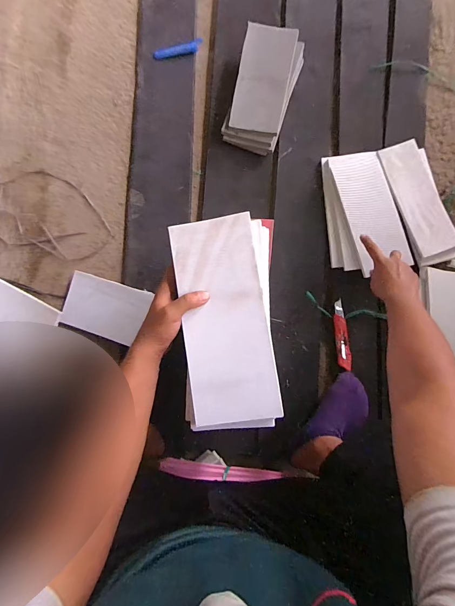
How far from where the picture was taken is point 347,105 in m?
0.82

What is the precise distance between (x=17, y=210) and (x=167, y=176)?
40.5cm

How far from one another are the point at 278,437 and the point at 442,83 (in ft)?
3.16

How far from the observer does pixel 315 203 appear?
81.5 centimetres

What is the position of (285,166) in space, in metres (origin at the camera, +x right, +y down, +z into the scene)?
(0.151, -0.355, 0.834)

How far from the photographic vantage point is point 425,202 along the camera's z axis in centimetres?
75.7

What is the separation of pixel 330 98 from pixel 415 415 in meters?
0.80

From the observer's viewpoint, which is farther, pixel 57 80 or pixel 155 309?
pixel 57 80

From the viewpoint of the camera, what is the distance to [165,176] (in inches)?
33.07

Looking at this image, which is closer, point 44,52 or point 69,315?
point 69,315

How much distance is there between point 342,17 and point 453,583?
1097 mm

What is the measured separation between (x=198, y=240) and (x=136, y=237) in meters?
0.42

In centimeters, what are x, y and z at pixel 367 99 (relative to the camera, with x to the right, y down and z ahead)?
(35.3, -51.4, 80.9)

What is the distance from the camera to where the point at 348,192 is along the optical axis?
30.56 inches

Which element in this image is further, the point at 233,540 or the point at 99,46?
the point at 99,46

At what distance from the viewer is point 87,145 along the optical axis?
0.85 m

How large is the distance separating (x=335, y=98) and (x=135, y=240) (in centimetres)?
63.0

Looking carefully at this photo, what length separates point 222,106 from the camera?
0.86 metres

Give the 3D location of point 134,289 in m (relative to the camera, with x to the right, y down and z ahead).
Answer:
(-0.240, -0.034, 0.826)

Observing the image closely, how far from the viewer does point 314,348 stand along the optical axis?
770 millimetres

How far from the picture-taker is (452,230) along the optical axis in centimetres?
74.6

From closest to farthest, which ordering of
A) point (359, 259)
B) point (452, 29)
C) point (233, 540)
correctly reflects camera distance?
point (233, 540)
point (359, 259)
point (452, 29)

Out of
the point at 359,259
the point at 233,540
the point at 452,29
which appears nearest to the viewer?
the point at 233,540
